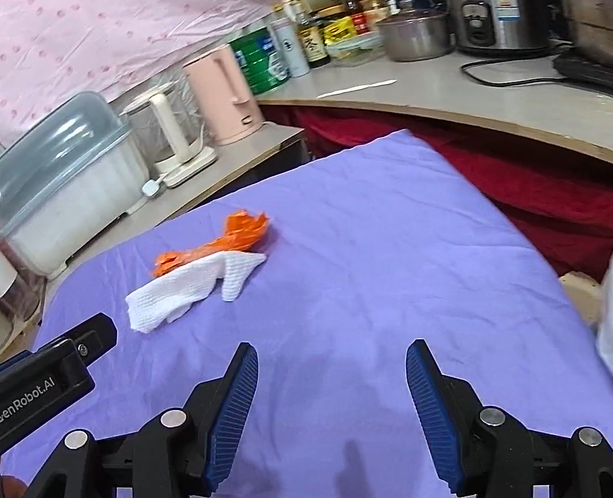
Find the depth of the spot at (465,196).
34.5 cm
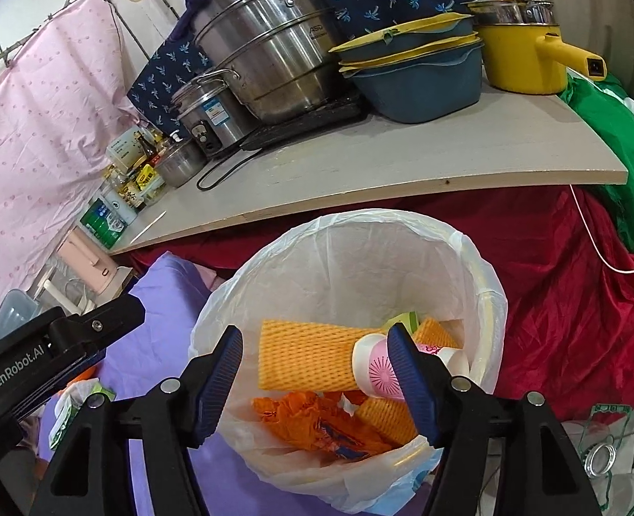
Find the depth of the spot at (364,188).
28.3 cm
